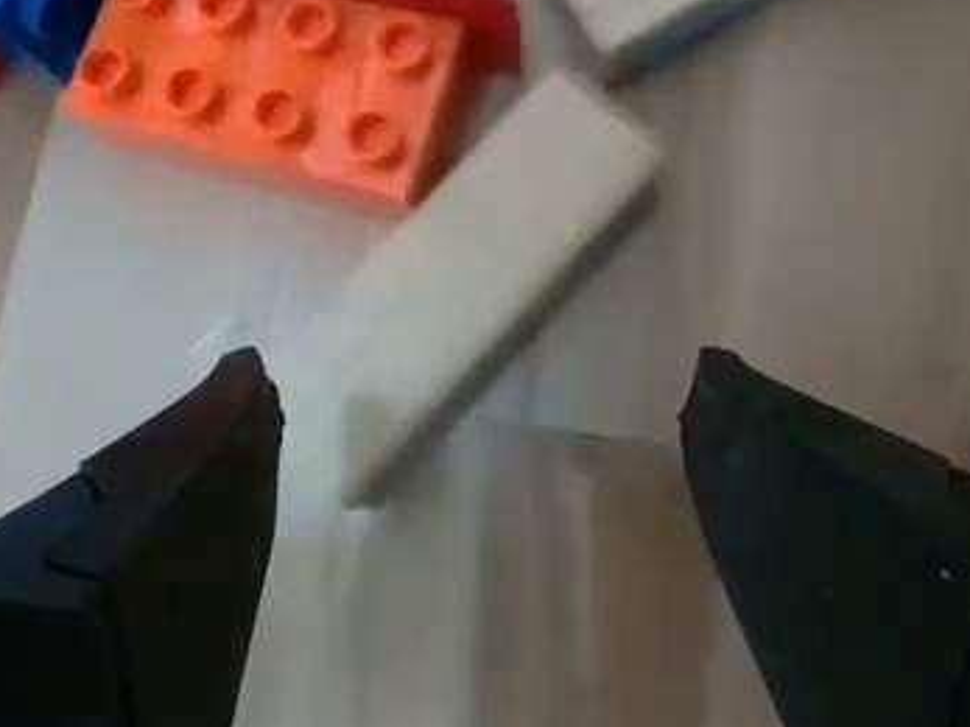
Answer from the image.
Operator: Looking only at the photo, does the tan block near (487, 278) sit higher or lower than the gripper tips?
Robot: higher
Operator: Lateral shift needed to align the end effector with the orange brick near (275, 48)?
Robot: 3.0 cm left
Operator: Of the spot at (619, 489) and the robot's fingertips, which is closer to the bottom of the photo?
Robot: the spot at (619, 489)
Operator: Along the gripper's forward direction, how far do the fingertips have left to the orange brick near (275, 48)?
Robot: 5.5 cm
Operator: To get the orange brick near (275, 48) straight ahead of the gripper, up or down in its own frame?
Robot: up
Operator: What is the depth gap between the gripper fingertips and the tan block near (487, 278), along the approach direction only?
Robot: 3.5 cm
